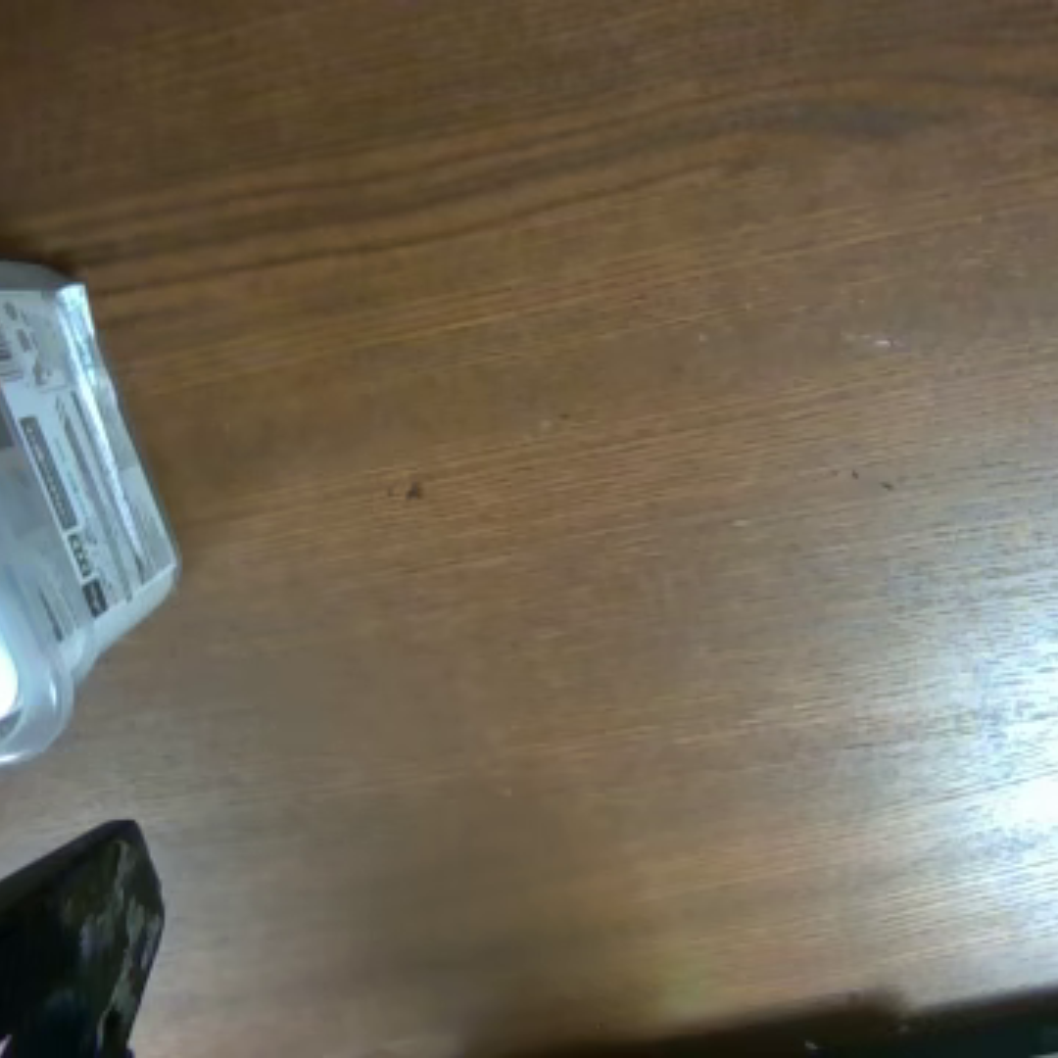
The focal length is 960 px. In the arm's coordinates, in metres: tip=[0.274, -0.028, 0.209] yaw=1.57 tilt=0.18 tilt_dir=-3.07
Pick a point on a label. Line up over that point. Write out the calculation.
Label: pixel (98, 498)
Where the gripper would land: (610, 469)
Error right in the image ≈ -0.148 m
Error up in the image ≈ -0.002 m
Image right, in the arm's axes = (cos(yaw), sin(yaw)) = (cos(1.57), sin(1.57)) = (0.001, 1.000)
Image up, in the arm's axes = (-sin(yaw), cos(yaw)) = (-1.000, 0.001)
Move = error right × image right + error up × image up = -0.148 × (0.001, 1.000) + (-0.002) × (-1.000, 0.001) = (0.002, -0.148) m
New position = tip + move = (0.274, -0.028) + (0.002, -0.148) = (0.276, -0.176) m
Length of the move = √(0.002² + (-0.148)²) = 0.148 m
Already lined up (within 0.02 m)? 0.148 ≥ 0.02, so no
